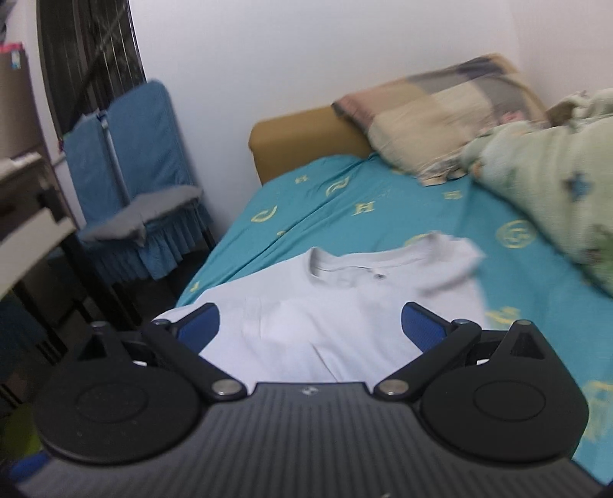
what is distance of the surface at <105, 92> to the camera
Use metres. 1.031
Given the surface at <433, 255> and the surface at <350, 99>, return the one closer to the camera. surface at <433, 255>
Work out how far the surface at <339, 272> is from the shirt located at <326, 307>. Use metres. 0.070
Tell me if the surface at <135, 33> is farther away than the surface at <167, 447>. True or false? true
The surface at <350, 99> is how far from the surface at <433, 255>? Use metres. 0.607
